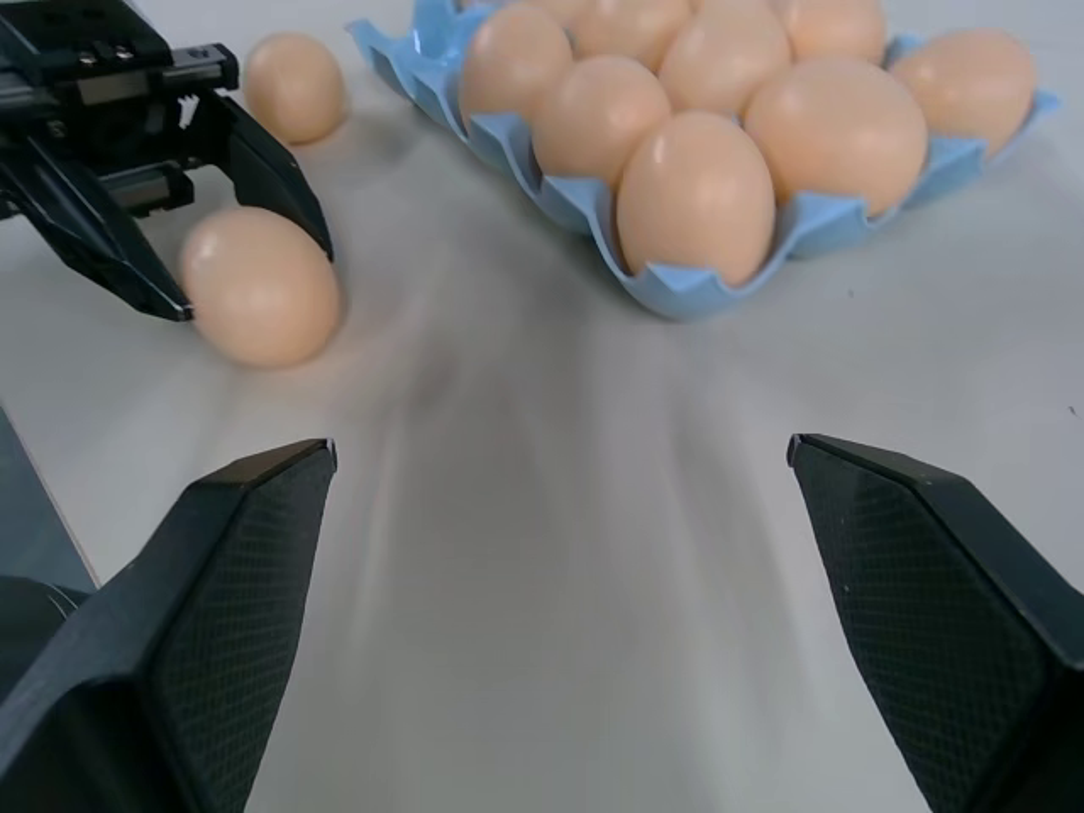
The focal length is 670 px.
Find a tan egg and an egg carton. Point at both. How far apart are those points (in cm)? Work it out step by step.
Tan egg: at (258, 278), depth ≈ 18.0 cm
Egg carton: at (563, 199), depth ≈ 18.1 cm
Gap in the image plane ≈ 8.5 cm
Depth gap = 18.1 - 18.0 = 0.1 cm
Straight-line distance = √(gap in the image plane² + depth gap²) = √(8.5² + 0.1²) = 8.5 cm
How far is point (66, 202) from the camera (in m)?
0.175
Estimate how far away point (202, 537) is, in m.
0.066
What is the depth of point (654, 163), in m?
0.163
